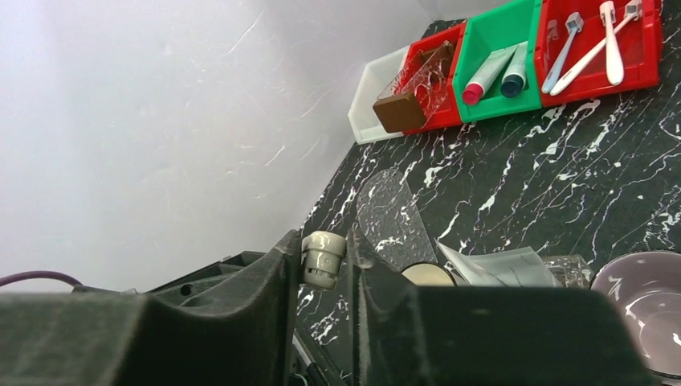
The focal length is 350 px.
In this image, which is closer: the spot at pixel <663, 338> or the spot at pixel <178, 272>? Return JSON.
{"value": "spot at pixel <663, 338>"}
In this image, which is closer: the spot at pixel <399, 248> or the spot at pixel <272, 271>? Return JSON.
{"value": "spot at pixel <272, 271>"}
In this image, which is closer: the spot at pixel <388, 73> or the spot at pixel <369, 361>? Return JSON.
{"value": "spot at pixel <369, 361>"}
Distance, the spot at pixel <388, 73> to the spot at pixel <272, 271> in cm? Return JSON.
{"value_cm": 72.9}
How much distance separates the camera from the spot at pixel <642, 100> in cm? Return JSON.
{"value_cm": 42.0}
how far the spot at pixel <663, 338> from the spot at pixel <642, 100>
Give it in cm. Return JSON.
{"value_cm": 28.4}
